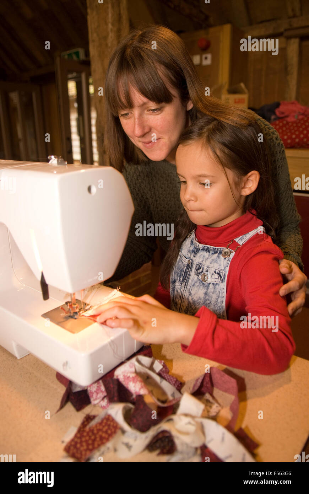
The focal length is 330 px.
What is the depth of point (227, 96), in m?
2.912
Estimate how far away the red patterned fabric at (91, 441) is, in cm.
59.7
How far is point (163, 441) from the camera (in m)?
0.586
